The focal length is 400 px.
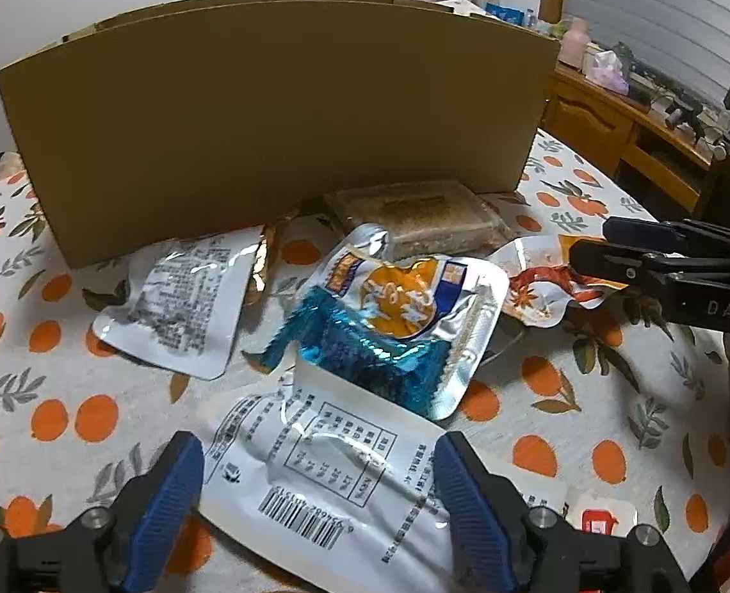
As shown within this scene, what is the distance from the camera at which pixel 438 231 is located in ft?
0.637

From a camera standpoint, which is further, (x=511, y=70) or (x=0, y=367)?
(x=511, y=70)

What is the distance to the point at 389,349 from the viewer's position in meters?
0.139

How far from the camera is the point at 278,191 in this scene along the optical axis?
0.660 ft

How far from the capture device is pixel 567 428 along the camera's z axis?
0.471 ft

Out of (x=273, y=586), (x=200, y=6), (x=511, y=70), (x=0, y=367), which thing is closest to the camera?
(x=273, y=586)

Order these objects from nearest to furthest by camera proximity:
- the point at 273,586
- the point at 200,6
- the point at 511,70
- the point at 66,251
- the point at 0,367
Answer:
1. the point at 273,586
2. the point at 0,367
3. the point at 66,251
4. the point at 511,70
5. the point at 200,6

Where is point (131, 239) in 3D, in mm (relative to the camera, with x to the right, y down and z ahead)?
(-123, -33, 182)

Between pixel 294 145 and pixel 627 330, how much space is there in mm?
207

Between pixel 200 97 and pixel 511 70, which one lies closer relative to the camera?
pixel 200 97

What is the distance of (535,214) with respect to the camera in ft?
0.852

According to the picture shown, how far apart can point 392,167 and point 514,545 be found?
199mm

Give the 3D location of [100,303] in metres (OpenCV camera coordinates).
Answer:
(-0.128, 0.001, 0.161)

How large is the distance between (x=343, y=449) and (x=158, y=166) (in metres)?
0.149

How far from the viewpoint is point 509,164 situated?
0.252 meters

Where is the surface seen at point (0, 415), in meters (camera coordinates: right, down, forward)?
(-0.157, 0.048, 0.110)

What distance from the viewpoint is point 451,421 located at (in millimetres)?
141

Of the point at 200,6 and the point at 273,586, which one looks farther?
the point at 200,6

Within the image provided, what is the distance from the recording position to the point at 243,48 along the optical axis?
0.137m

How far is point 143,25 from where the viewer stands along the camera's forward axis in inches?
4.33

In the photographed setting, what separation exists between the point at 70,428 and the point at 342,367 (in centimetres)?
11.1

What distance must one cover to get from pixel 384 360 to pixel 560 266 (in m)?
0.112

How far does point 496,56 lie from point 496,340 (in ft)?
0.510
